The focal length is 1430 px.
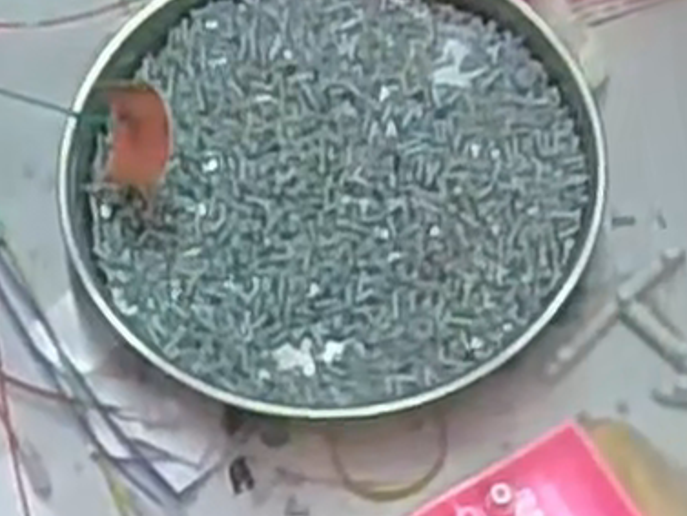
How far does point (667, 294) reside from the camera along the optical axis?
1.234ft

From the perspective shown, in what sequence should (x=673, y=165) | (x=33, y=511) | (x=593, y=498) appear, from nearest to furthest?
(x=593, y=498)
(x=33, y=511)
(x=673, y=165)

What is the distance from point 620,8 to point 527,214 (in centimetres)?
8.5

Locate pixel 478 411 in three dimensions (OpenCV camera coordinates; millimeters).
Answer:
(34, 39, 362)

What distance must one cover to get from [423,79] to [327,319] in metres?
0.071

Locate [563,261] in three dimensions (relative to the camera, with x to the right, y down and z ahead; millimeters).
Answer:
(55, 1, 357)

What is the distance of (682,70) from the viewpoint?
1.327ft

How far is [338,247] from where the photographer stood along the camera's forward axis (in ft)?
1.231

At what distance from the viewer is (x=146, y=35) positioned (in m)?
0.395

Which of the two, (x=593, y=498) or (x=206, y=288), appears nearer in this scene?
(x=593, y=498)

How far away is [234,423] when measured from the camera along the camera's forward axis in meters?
0.359

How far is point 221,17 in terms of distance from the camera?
0.395 m

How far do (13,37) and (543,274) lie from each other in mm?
175

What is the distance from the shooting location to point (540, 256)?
0.358 metres

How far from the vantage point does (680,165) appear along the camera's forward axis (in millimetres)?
393

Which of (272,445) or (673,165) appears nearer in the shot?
(272,445)

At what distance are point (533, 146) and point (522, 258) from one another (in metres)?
0.032

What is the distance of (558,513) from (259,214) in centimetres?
11.8

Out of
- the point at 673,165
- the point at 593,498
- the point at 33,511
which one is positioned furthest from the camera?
the point at 673,165

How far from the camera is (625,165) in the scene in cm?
39.5

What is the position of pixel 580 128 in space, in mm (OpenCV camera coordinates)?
(61, -33, 372)

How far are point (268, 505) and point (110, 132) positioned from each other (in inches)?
4.23
